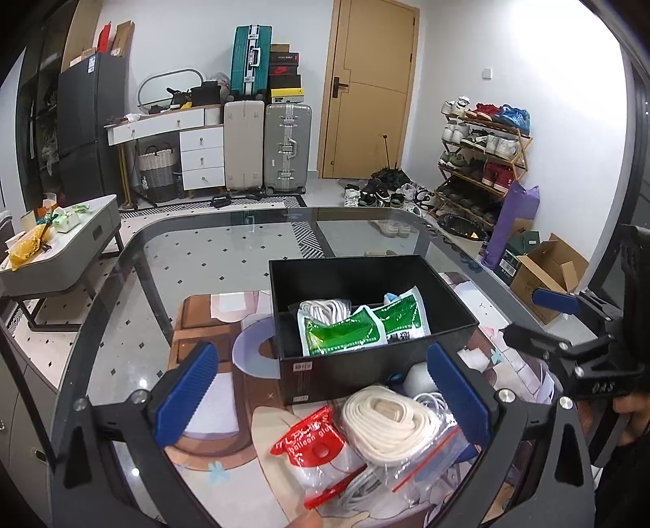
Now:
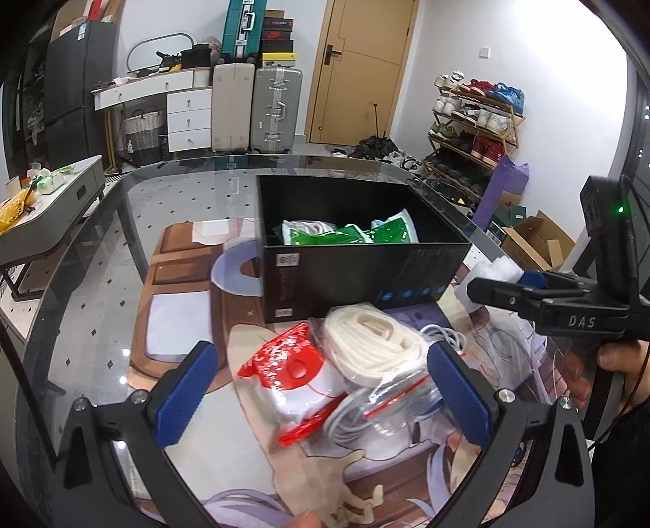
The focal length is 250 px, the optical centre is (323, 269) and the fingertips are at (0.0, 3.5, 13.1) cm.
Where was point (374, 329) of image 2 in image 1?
[386, 411]
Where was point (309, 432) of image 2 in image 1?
[328, 500]
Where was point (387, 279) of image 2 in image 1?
[397, 365]
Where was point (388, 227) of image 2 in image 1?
[399, 306]
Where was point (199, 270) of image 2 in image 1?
[220, 350]
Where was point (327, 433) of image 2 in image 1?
[341, 500]
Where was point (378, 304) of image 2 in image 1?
[388, 383]
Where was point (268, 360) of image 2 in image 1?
[297, 443]
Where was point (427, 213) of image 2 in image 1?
[437, 287]
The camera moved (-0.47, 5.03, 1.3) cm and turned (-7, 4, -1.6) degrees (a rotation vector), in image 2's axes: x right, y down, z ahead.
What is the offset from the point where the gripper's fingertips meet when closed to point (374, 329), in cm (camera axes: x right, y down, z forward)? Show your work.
Same point in image 1: (386, 411)
Lens distortion: too large to triangulate
Estimated depth ≈ 16.4 cm
Right of the camera ≈ 3.5 cm
Down from the camera ≈ 4.1 cm
From the fingertips = (right, down, depth) - fingertips = (3.5, 4.1, 16.4) - (0.0, 3.5, 13.1) = (3.5, 0.6, 3.3) cm
Is that point where the fingertips would close? no
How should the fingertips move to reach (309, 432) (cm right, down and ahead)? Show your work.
Same point in image 1: (328, 500)
Lens distortion: too large to triangulate
Estimated depth ≈ 12.0 cm
Right of the camera ≈ -0.8 cm
Down from the camera ≈ 9.2 cm
From the fingertips = (right, down, depth) - fingertips = (-0.8, 9.2, 12.0) - (0.0, 3.5, 13.1) = (-0.8, 5.7, -1.1) cm
Is that point where the fingertips would close? no
